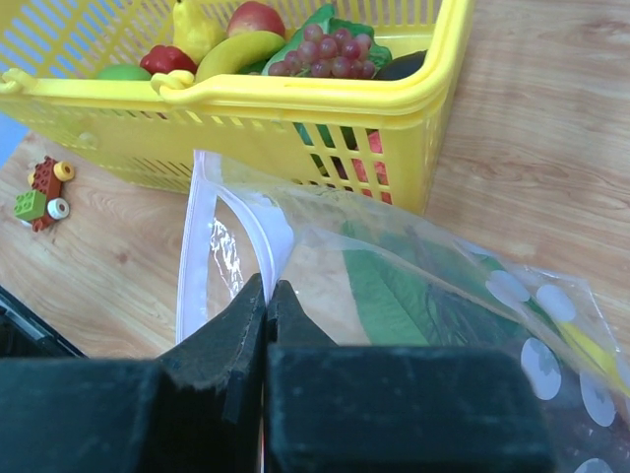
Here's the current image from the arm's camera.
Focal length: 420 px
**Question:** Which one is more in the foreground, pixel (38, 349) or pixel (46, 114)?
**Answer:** pixel (46, 114)

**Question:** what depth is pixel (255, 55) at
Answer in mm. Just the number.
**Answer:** 461

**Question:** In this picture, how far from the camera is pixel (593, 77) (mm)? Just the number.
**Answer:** 429

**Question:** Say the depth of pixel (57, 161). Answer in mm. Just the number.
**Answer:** 616

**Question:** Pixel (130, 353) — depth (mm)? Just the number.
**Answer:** 451

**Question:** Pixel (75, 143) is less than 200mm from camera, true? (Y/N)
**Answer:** N

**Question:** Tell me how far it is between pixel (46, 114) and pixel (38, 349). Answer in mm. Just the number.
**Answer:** 299

